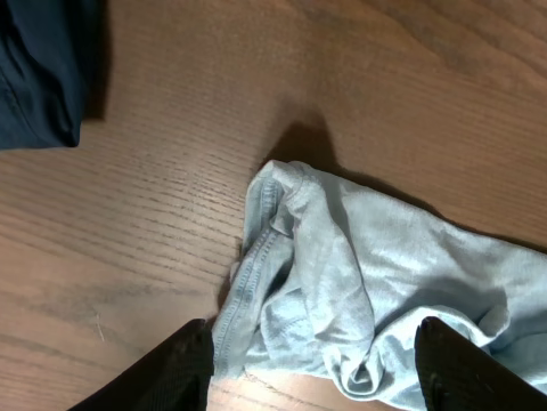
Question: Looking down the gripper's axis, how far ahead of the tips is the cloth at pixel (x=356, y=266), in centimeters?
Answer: Approximately 11.8 cm.

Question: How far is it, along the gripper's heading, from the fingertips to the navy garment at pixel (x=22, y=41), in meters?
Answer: About 0.111 m.

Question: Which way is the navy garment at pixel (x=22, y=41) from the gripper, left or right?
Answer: I'd say left.

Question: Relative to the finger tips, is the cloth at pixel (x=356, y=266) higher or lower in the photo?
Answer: The cloth at pixel (x=356, y=266) is higher in the photo.

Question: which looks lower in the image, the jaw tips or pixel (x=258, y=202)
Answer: In the image, the jaw tips appear lower than pixel (x=258, y=202).

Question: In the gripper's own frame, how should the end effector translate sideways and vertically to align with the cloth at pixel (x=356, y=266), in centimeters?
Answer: The gripper should go 2.6 cm right and 6.1 cm down.

